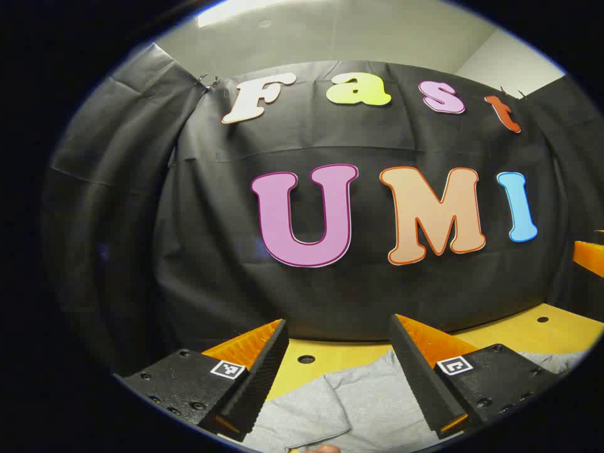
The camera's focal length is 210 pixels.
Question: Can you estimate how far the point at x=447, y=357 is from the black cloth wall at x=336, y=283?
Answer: ~49.5 cm

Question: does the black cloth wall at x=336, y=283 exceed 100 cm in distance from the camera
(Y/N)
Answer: N

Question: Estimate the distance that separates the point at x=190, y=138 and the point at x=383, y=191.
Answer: About 75.5 cm, straight-line.

